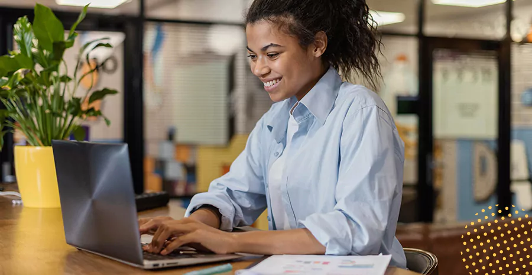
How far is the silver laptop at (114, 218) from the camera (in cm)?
114.5
